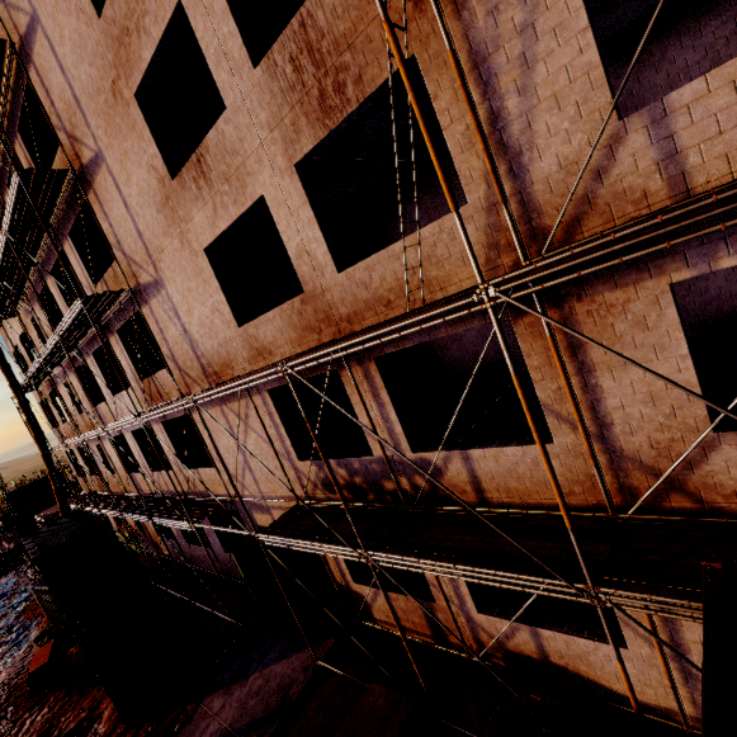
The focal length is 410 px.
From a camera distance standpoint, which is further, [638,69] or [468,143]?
[638,69]

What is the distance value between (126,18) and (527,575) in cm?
1371

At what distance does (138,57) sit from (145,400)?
11.4m

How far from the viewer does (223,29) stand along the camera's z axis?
762cm

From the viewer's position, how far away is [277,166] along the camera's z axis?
26.3 feet

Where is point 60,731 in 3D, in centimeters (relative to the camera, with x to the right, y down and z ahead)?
(-1004, 1181, 1279)

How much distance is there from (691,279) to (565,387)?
836 centimetres

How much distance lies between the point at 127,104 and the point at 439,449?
11.4 metres

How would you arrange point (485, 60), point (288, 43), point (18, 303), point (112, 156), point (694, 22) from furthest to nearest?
point (18, 303) > point (112, 156) > point (694, 22) > point (288, 43) > point (485, 60)

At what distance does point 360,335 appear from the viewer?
19.9 feet

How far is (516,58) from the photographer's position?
5.15 m

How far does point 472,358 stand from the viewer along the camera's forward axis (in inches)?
629

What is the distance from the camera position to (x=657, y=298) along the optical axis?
516 centimetres

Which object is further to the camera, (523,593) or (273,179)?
(523,593)

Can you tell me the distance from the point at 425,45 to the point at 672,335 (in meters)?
5.09

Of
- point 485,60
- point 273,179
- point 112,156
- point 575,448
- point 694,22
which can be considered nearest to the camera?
point 485,60

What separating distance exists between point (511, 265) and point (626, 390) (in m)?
2.35

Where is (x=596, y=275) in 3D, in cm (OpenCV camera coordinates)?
(300, -122, 546)

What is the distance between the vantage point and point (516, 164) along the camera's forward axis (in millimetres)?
5551

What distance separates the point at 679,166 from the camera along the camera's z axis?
4.63 meters

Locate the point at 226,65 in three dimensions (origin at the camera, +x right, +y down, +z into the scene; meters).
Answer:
(-2.78, -5.90, 7.88)

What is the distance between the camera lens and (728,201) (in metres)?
3.30

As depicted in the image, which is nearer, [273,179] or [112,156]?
[273,179]
